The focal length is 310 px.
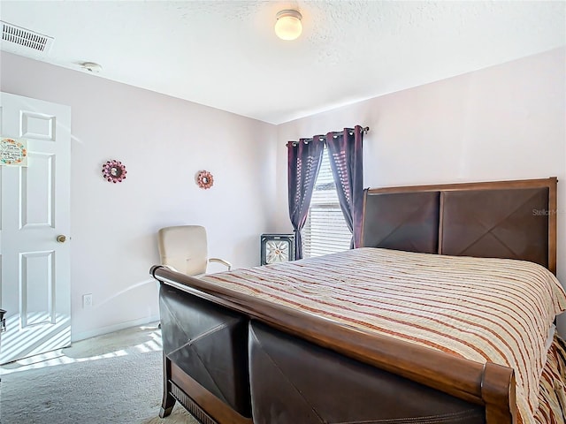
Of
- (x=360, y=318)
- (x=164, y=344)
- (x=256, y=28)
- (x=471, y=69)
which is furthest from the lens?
(x=471, y=69)

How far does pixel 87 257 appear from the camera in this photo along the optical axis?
2896 millimetres

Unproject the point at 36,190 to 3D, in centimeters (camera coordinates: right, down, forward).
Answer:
(-205, -18, 254)

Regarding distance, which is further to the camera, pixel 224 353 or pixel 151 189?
pixel 151 189

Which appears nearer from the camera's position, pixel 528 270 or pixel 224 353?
pixel 224 353

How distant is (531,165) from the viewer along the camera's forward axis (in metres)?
2.48

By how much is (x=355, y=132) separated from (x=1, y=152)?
322cm

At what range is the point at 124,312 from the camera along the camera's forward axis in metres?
3.13

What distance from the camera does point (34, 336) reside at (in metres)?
2.49

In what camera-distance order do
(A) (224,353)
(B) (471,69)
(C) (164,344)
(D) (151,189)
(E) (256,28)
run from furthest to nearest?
(D) (151,189), (B) (471,69), (E) (256,28), (C) (164,344), (A) (224,353)

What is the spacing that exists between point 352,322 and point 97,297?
2.82 metres

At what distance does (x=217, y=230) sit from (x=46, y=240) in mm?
1759

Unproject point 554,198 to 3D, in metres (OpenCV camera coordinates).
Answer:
(2.06, -0.10, 2.32)

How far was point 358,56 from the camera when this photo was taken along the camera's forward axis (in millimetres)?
2518

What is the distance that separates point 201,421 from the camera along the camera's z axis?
155cm

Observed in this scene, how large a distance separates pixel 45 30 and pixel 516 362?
3.25 m

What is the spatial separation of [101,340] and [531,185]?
3.94 metres

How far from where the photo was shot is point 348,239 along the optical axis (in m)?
3.77

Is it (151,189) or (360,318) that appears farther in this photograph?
(151,189)

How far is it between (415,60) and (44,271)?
3.59m

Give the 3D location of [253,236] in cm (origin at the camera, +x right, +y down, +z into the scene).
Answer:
(-42, 35, 435)

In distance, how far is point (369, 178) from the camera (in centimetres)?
351

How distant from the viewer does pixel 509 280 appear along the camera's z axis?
167 cm
